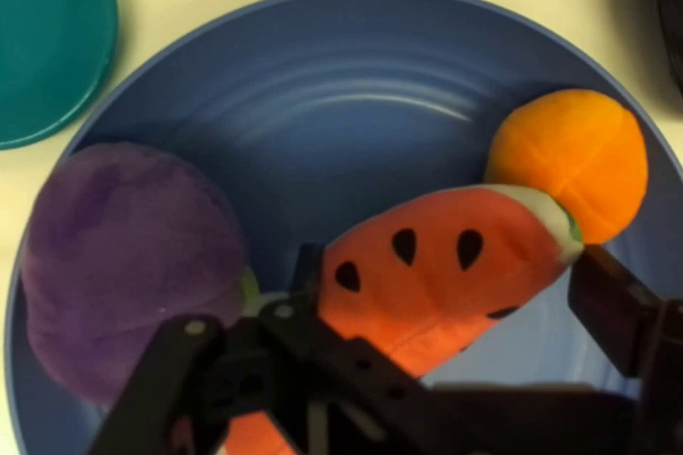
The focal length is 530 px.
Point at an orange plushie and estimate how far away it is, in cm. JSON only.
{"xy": [574, 155], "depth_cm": 17.4}
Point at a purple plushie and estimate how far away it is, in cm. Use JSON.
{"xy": [127, 249], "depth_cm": 15.1}
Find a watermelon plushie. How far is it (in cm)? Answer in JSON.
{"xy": [443, 264], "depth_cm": 15.0}
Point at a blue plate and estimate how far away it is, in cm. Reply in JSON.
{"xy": [329, 40], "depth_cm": 20.1}
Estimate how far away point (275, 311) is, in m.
0.118
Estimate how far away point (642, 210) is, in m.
0.218
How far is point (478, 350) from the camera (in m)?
0.229
